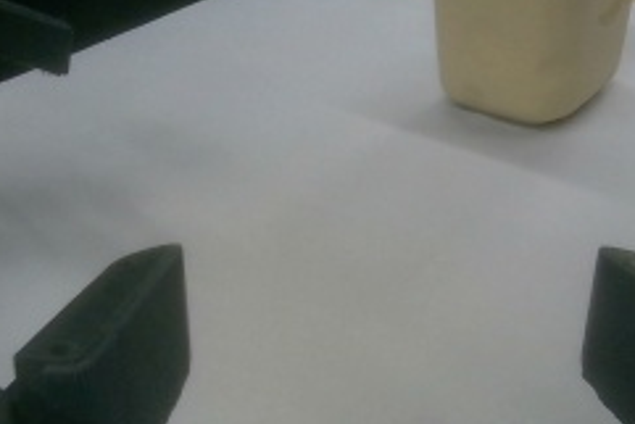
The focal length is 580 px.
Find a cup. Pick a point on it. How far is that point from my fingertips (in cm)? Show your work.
Where the fingertips would meet: pixel (379, 273), depth ≈ 11.2 cm
Cup: pixel (533, 14), depth ≈ 26.8 cm
Forward = object depth - fingertip depth = 26.8 - 11.2 = 15.6 cm
Right of the fingertips ≈ 8.5 cm
Down from the fingertips ≈ -11.2 cm
Distance = sqrt(forward^2 + right^2 + down^2) = sqrt(15.6^2 + 8.5^2 + (-11.2)^2) = 21.0 cm
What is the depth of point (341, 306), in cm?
23.3
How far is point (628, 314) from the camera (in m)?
0.083
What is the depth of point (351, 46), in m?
0.438
